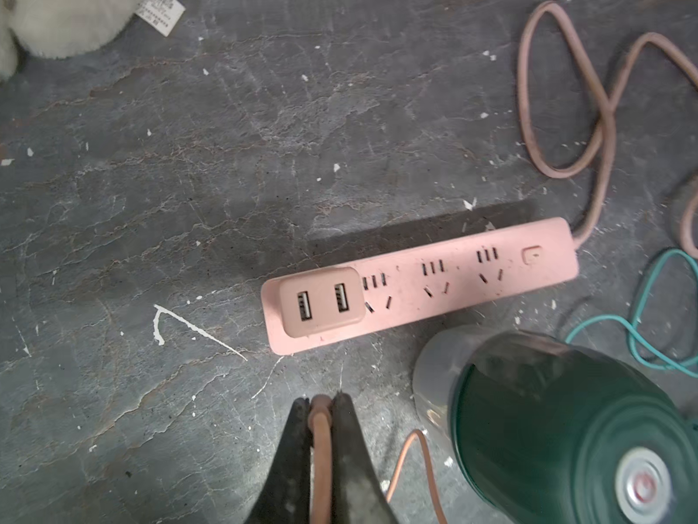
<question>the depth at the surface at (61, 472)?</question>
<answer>165mm</answer>
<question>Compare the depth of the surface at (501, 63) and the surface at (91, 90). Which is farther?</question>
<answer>the surface at (501, 63)</answer>
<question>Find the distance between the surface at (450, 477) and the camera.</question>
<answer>226mm</answer>
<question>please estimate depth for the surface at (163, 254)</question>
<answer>185mm</answer>
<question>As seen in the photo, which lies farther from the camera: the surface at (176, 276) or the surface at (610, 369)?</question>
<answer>the surface at (176, 276)</answer>
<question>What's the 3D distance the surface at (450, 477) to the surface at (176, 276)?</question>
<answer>236mm</answer>
